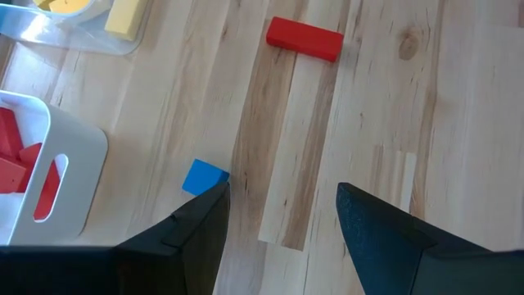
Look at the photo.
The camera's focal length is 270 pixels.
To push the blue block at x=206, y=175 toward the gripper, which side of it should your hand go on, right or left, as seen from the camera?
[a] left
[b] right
a
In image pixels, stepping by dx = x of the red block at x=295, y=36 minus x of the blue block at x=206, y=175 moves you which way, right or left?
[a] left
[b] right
b
